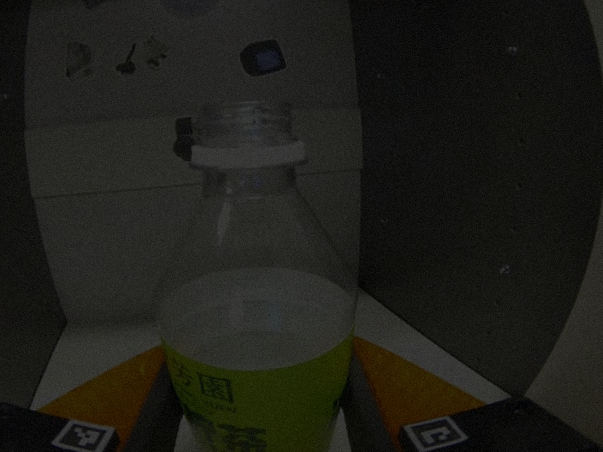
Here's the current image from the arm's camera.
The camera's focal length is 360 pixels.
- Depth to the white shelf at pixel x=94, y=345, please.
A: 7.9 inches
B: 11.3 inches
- B
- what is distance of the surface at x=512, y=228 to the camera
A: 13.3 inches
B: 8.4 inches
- B
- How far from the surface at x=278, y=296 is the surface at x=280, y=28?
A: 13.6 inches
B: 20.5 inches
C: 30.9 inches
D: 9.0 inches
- A
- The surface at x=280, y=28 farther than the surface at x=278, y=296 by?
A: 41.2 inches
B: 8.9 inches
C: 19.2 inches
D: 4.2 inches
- B
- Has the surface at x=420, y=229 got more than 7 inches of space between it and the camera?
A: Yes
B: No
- A
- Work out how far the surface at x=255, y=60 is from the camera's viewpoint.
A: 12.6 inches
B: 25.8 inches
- A
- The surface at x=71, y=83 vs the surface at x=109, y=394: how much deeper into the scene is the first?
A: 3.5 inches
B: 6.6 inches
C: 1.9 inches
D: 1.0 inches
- B
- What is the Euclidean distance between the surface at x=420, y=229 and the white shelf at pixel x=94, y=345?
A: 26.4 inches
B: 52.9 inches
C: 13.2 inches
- C
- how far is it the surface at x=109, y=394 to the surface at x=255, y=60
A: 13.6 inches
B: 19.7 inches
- A
